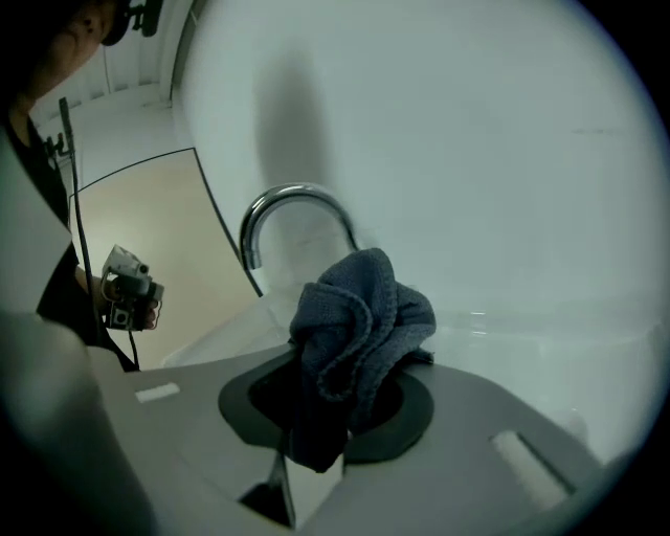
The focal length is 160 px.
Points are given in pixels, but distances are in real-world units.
distance from the point at <351, 231> to the point at <388, 236> is roughly 8.9 centimetres
Comparing how far the point at <446, 134> and the point at <239, 136> are from the camera, the nearer is the point at <446, 134>.
In this image, the depth of the point at <208, 266> is roughly 70.0 centimetres.
